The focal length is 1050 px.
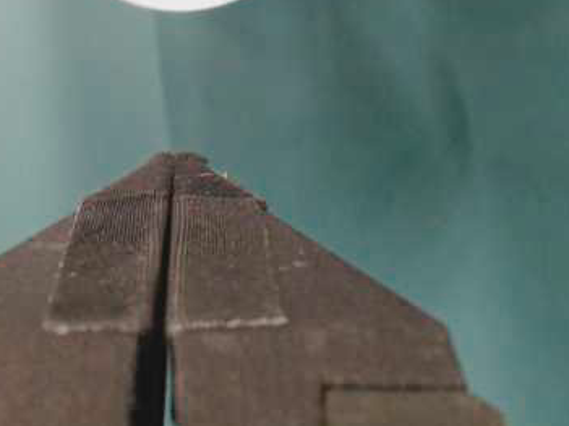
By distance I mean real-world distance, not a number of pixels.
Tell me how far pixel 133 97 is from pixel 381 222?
0.255ft

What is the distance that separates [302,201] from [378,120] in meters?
0.031

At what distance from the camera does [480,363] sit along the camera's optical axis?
0.955 feet

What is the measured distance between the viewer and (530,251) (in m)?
0.295

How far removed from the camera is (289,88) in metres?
0.298

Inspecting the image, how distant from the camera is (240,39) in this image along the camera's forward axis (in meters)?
0.299

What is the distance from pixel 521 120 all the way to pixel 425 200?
0.035 m

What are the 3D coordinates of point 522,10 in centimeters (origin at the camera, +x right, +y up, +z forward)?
(6.7, 5.7, 30.3)

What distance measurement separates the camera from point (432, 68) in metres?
0.300

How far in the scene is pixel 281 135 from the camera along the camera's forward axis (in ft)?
0.971

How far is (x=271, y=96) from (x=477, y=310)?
0.082 m

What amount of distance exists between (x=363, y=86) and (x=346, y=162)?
0.074 ft

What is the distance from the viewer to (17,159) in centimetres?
29.2

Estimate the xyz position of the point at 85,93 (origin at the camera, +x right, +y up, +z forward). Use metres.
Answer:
(-0.057, 0.034, 0.295)

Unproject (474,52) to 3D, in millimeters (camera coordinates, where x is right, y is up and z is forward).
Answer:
(53, 45, 301)

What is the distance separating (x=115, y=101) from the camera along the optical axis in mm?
295

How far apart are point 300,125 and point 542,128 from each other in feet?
0.220

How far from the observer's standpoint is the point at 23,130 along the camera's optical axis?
0.963 ft
